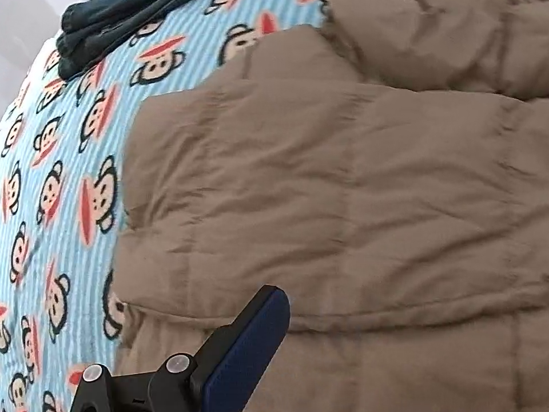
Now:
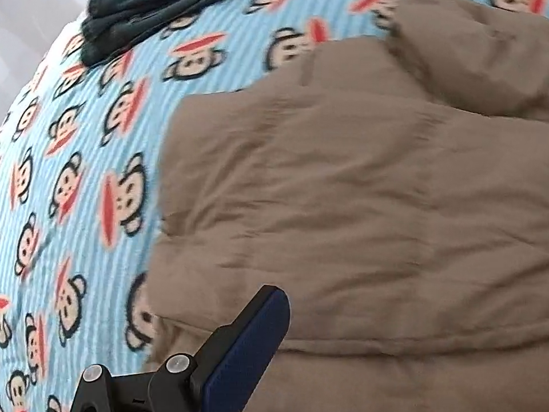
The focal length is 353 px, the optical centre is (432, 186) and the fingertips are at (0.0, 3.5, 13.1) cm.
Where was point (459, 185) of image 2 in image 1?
[383, 161]
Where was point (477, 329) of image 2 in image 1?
[401, 306]
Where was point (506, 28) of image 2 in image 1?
[442, 3]
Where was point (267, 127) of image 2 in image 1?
[208, 120]
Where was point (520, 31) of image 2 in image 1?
[455, 4]
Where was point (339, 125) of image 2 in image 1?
[270, 112]
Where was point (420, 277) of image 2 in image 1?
[344, 254]
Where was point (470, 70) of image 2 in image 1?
[398, 47]
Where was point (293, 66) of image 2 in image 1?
[237, 60]
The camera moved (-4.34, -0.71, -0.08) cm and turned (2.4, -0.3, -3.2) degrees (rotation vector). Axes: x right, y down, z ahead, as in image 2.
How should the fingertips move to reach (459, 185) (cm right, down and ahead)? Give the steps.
Match in image 1: (383, 161)
Lens distortion: small
Without the rotation = (383, 161) rotated by (-2.4, 0.3, 3.2) degrees = (386, 173)
Shift in x = 386 - 459 = -73 px
Pixels from centre = 386 - 432 = -46 px
Depth = (focal length · move right - pixels from centre · move ahead) / shift = (353 · (-4.34) - (-46) · (-0.08)) / (-73) = (-1532.02 - 3.68) / (-73) = -1535.7 / (-73) = 21.0 cm
Right of the camera = (x - centre x) · depth / focal length = (459 - 432) · 21.0 / 353 = 1.6 cm
Down from the camera = (y - centre y) · depth / focal length = (185 - 186) · 21.0 / 353 = -0.1 cm
Offset = (right, down, depth) - fingertips = (1.6, -0.1, 21.0) - (0.0, 3.5, 13.1) = (1.6, -3.6, 7.9) cm
Is that point where the fingertips would close? no
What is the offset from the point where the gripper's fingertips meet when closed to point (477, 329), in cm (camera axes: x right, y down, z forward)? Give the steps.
Match in image 1: (401, 306)
Lens distortion: small
Without the rotation = (401, 306) rotated by (-2.4, 0.3, 3.2) degrees = (395, 321)
Shift in x = 395 - 477 = -82 px
Pixels from centre = 395 - 432 = -37 px
Depth = (focal length · move right - pixels from centre · move ahead) / shift = (353 · (-4.34) - (-37) · (-0.08)) / (-82) = (-1532.02 - 2.96) / (-82) = -1534.98 / (-82) = 18.7 cm
Right of the camera ≈ 2.5 cm
Down from the camera ≈ 8.1 cm
Offset = (right, down, depth) - fingertips = (2.5, 8.1, 18.7) - (0.0, 3.5, 13.1) = (2.5, 4.6, 5.6) cm
Is that point where the fingertips would close? no
